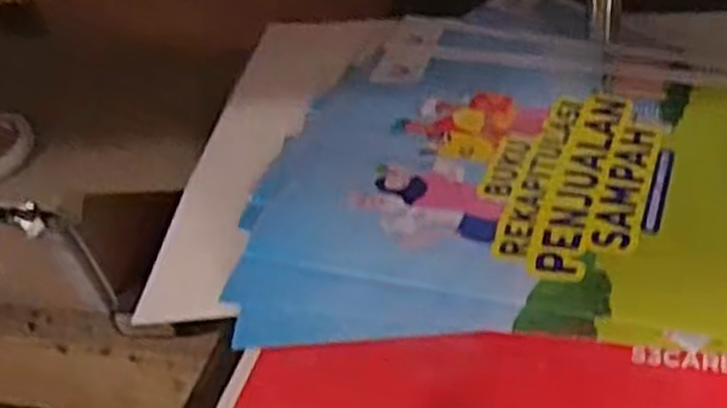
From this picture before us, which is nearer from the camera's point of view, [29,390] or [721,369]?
[721,369]

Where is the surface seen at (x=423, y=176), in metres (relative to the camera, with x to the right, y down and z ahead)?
(0.039, -0.017, 0.509)

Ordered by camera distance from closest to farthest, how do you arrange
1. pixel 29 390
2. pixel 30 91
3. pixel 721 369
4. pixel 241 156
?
pixel 721 369, pixel 241 156, pixel 29 390, pixel 30 91

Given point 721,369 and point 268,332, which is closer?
point 721,369

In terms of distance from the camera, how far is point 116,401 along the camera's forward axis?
2.612 ft

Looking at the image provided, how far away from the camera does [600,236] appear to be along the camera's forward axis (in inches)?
17.45

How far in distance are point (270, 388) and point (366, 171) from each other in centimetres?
14.8

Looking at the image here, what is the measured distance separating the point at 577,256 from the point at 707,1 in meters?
0.32

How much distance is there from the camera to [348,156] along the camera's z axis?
1.748ft

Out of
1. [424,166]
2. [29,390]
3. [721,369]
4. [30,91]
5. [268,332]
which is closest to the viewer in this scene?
[721,369]

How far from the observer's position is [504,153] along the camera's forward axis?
0.52 metres

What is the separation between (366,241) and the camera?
1.538 ft

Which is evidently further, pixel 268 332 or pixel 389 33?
pixel 389 33

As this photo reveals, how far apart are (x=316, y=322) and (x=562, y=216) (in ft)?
0.49

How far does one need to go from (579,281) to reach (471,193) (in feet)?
0.31

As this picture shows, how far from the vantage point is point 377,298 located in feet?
1.47

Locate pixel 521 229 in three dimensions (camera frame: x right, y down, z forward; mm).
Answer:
(91, 15, 459)

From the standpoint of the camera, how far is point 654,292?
0.42 m

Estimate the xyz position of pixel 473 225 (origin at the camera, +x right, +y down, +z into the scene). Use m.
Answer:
(0.064, 0.013, 0.469)

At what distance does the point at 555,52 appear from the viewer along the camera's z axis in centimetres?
59.0

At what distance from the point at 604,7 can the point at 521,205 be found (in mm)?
166

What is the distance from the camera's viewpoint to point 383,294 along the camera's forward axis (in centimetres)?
44.8

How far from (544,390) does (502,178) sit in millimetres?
144
